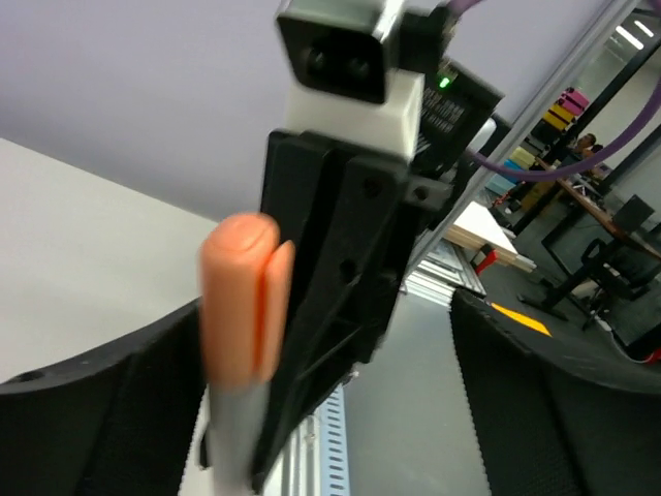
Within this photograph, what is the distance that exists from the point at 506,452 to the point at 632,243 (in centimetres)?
354.2

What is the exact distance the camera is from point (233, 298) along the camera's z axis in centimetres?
8.9

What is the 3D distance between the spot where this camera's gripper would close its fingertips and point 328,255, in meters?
0.017

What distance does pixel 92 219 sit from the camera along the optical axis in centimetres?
60.0

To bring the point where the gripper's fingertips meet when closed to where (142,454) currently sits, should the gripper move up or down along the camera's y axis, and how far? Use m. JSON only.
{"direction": "down", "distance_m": 0.028}

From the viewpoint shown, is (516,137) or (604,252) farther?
(604,252)

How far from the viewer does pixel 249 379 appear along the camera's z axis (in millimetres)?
108

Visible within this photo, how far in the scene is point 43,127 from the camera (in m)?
0.686

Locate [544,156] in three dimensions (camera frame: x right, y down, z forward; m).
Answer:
(2.463, -1.103, 4.743)

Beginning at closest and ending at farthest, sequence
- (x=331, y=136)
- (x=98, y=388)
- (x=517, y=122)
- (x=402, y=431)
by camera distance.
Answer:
(x=98, y=388)
(x=331, y=136)
(x=402, y=431)
(x=517, y=122)

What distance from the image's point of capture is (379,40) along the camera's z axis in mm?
129

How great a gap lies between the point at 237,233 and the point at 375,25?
3.33 inches

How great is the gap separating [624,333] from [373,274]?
4548 millimetres

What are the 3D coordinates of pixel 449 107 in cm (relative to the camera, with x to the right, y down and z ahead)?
(5.8, -7.3, 20.7)

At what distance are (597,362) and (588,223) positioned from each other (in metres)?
4.617

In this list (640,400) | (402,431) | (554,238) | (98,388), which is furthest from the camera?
(554,238)

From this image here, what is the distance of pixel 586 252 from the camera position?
3.717m

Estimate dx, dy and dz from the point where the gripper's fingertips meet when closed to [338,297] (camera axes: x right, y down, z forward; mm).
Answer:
(2, -1, 1)

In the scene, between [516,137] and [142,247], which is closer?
[142,247]

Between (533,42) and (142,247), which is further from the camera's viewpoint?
(533,42)

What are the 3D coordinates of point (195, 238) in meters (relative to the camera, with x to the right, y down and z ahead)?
(-0.237, -0.020, 0.683)

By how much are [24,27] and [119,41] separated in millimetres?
132

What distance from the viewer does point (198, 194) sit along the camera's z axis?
0.783m

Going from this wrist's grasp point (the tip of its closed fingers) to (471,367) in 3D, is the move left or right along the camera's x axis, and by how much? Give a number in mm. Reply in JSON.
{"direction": "right", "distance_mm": 44}

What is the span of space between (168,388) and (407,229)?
11.3 centimetres

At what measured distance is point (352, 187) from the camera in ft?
0.491

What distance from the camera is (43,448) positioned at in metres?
0.063
